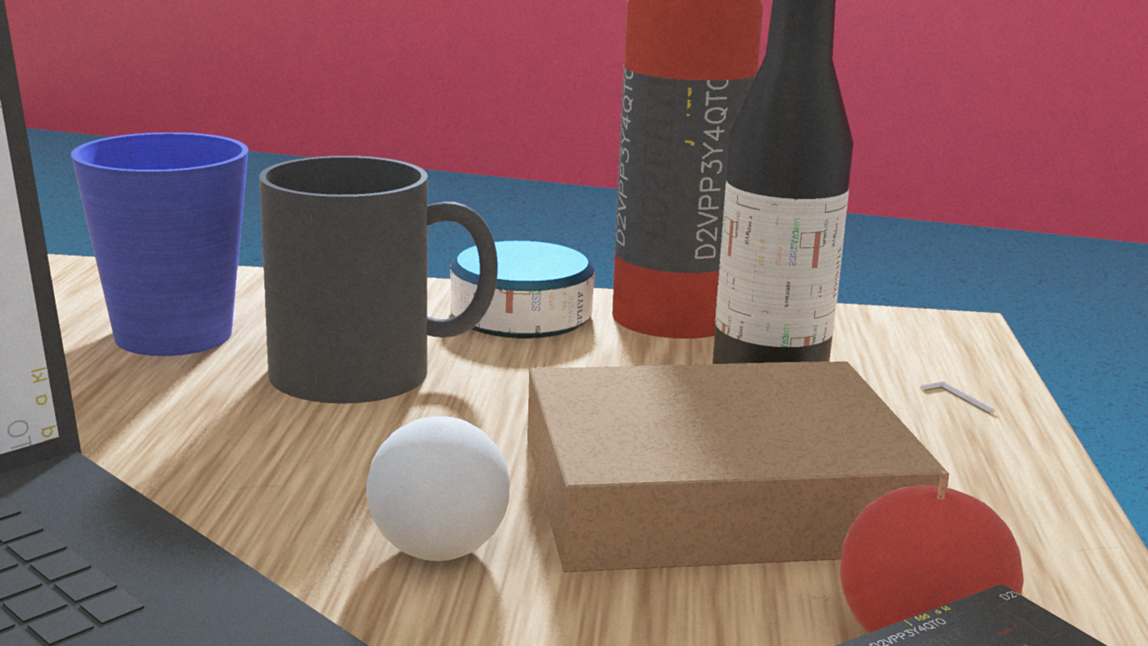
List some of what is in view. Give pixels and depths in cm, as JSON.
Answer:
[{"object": "hex key", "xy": [958, 394], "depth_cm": 72.1}, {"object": "box", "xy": [712, 461], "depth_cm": 55.0}]

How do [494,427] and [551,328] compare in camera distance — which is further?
[551,328]

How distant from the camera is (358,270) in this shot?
0.663 meters

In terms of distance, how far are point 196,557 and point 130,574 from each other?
0.025 m

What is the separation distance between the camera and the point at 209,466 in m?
0.614

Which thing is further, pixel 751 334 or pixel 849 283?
pixel 849 283

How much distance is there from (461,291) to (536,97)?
129.76 inches

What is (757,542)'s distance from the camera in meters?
0.547

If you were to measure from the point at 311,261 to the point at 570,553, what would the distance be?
215 mm

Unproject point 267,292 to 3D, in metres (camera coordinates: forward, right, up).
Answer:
(0.688, -0.155, 0.016)

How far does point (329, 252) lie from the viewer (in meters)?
0.658

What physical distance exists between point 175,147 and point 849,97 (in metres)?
3.209

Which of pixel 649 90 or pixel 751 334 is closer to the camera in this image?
pixel 751 334

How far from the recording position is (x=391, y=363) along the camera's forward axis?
68.9 centimetres

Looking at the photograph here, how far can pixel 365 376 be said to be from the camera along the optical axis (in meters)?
0.683

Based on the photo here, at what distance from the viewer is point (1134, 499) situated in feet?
7.362

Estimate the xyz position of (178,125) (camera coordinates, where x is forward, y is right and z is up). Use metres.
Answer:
(4.363, -1.266, 0.634)

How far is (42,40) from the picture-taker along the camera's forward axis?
14.417 feet
